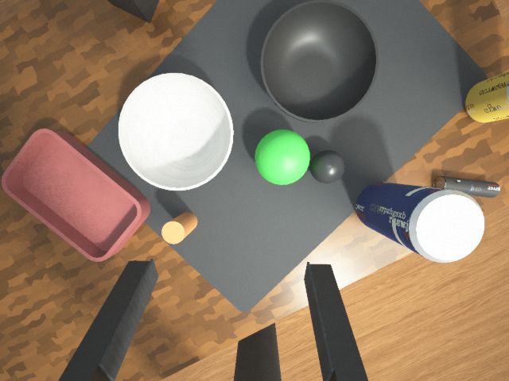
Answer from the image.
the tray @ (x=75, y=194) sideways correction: 24.4 cm left
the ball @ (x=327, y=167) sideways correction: 9.3 cm right
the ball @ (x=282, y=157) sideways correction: 3.8 cm right
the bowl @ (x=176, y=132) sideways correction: 10.0 cm left
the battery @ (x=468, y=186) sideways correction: 28.0 cm right
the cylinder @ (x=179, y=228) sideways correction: 8.0 cm left
